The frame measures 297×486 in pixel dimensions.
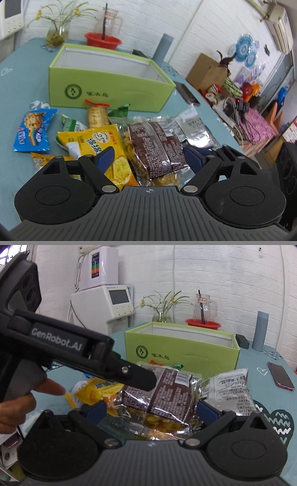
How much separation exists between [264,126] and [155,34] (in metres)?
1.714

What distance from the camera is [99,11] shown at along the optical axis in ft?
1.684

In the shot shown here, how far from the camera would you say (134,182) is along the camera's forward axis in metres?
0.144

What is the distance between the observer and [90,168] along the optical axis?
7.6 cm

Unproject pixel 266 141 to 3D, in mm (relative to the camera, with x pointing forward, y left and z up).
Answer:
(1246, -1407, -310)

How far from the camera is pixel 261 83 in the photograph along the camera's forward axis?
154.5 cm

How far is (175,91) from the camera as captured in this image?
54.5cm

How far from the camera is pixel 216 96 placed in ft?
2.909

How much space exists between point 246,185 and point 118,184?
4.89 inches

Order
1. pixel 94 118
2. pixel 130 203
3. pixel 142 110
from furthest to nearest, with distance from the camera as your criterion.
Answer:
1. pixel 142 110
2. pixel 94 118
3. pixel 130 203

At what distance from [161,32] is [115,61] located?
504 mm

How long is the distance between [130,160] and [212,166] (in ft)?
0.355

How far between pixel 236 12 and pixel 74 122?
1259 mm

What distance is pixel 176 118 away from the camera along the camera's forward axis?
25.7 cm

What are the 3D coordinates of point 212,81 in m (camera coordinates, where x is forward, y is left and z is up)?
(0.941, -0.454, 0.257)

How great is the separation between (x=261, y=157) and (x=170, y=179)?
8.771 feet

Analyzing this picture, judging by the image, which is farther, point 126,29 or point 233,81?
point 233,81

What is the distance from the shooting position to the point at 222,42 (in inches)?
35.06

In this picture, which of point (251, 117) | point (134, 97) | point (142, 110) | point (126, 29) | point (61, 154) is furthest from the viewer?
point (251, 117)

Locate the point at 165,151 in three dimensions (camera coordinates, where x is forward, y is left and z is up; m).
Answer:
(0.182, -0.019, -0.047)

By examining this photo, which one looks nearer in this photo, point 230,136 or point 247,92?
point 230,136

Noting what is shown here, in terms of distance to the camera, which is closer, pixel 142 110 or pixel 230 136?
pixel 142 110

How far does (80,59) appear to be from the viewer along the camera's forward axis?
332 mm
